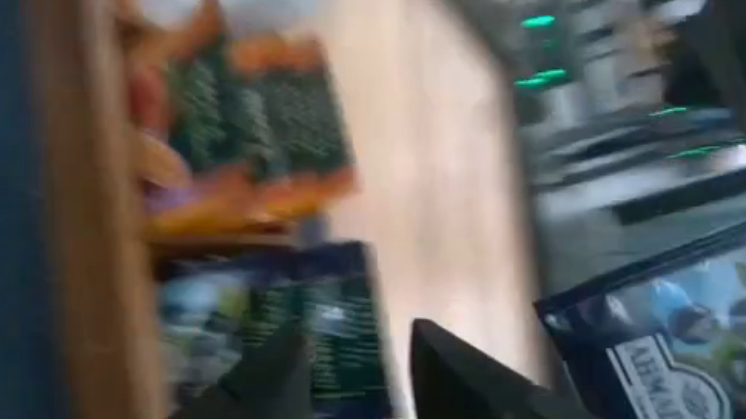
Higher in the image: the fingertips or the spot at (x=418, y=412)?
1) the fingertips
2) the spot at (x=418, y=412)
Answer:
1)
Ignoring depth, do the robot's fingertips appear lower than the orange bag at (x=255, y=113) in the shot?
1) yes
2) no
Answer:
1)
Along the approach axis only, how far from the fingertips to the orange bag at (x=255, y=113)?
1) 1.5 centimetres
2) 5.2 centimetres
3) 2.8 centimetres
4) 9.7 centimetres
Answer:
4)
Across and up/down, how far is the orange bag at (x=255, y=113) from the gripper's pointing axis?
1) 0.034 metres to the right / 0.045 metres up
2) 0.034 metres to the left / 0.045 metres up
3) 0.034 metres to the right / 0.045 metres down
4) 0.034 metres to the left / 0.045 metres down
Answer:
2)
